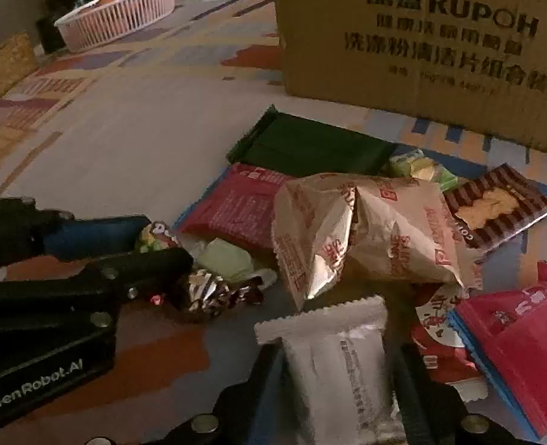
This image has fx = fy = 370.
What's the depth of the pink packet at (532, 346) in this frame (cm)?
Roughly 9.5 centimetres.
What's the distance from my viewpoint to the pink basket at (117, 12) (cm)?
53.7 centimetres from the camera.
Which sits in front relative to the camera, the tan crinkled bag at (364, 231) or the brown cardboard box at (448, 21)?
The tan crinkled bag.
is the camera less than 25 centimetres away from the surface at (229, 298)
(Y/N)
Y
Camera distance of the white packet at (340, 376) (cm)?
Around 10.8 centimetres.
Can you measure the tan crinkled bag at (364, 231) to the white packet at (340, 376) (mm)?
It's about 50 millimetres.
